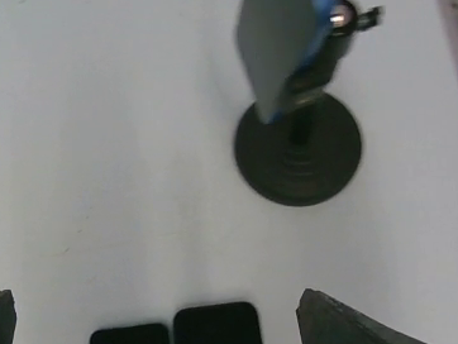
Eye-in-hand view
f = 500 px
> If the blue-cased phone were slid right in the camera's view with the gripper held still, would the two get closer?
no
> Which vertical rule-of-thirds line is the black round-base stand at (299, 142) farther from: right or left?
left
